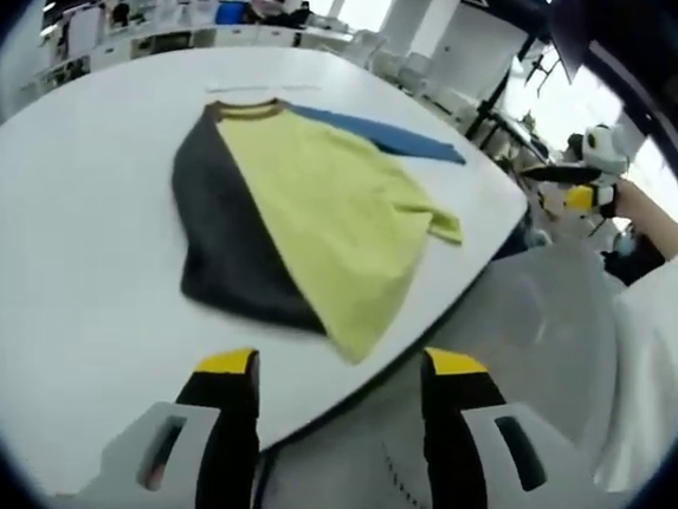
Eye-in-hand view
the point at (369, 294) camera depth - 21.6 cm.
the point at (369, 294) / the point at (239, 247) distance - 11.8 cm.
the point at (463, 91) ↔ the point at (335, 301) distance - 509.0 cm.
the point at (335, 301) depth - 20.6 cm.
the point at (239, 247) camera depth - 19.9 cm.
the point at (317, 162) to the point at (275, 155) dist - 6.0 cm.
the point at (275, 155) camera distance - 31.1 cm.
